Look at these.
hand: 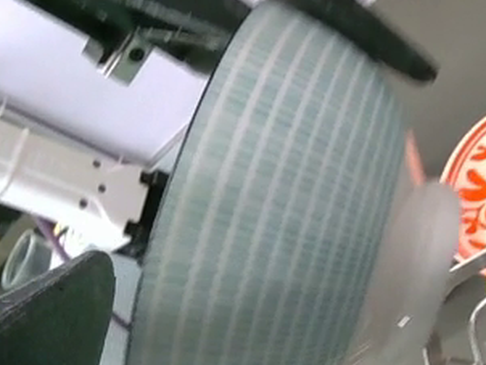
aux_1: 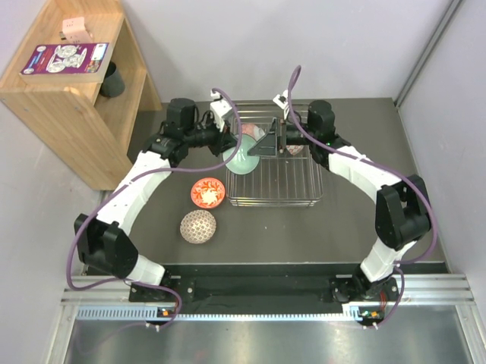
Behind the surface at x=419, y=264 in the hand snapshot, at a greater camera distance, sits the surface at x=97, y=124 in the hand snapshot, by 77.7 cm.
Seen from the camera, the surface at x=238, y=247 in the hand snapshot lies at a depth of 11.4 cm.
